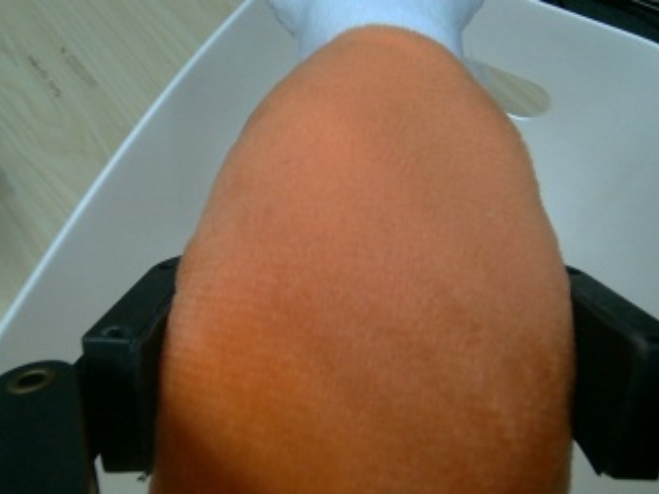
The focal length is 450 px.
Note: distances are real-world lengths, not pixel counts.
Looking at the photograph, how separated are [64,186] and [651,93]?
342 millimetres

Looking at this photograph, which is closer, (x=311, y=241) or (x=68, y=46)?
(x=311, y=241)

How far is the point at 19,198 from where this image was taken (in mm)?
299

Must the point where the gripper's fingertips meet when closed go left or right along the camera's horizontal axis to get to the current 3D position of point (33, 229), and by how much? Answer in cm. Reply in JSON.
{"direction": "left", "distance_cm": 20.3}

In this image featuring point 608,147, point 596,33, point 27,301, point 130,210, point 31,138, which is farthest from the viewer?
point 31,138

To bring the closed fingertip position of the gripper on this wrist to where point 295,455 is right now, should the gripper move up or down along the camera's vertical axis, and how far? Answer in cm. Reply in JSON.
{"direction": "down", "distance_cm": 1.7}

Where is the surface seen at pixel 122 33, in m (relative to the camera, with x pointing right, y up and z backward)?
(-0.170, 0.175, -0.360)

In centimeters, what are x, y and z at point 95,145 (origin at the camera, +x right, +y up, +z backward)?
(-17.0, 7.4, -31.8)

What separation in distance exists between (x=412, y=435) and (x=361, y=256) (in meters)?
0.023

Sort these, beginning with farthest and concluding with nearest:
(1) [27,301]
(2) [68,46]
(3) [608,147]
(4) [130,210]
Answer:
(2) [68,46] → (3) [608,147] → (4) [130,210] → (1) [27,301]

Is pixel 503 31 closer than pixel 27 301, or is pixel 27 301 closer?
pixel 27 301

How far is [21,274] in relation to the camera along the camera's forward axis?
0.914 ft

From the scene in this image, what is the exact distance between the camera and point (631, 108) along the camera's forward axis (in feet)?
0.679

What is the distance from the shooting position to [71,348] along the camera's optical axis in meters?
0.150

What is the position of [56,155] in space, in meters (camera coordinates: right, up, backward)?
(-0.196, 0.066, -0.313)

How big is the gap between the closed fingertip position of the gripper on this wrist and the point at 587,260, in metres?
0.181

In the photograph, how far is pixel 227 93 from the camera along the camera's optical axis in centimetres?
19.4

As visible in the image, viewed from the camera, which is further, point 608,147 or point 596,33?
point 608,147

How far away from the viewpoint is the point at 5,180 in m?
0.304

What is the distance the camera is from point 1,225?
29.1cm

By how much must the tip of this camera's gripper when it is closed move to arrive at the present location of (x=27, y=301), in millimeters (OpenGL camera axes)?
(-94, -7, -15)

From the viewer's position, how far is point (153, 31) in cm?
36.3

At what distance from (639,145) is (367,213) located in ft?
0.671

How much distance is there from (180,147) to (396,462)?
0.155 m

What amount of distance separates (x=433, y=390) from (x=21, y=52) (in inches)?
16.82

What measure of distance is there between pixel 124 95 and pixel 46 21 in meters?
0.109

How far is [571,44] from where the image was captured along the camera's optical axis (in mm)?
202
